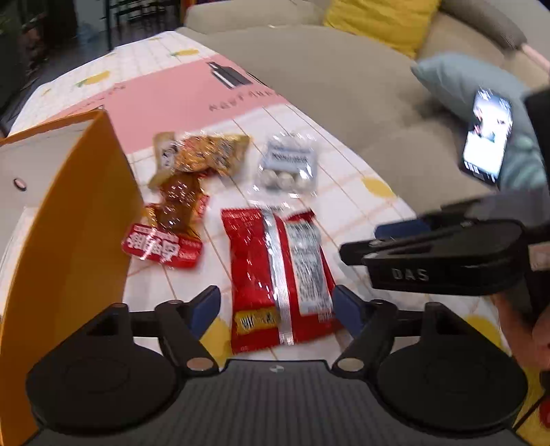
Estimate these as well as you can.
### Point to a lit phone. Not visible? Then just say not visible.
column 486, row 133

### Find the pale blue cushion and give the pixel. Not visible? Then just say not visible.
column 457, row 81

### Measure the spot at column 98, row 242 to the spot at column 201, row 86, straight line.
about 14.0 inches

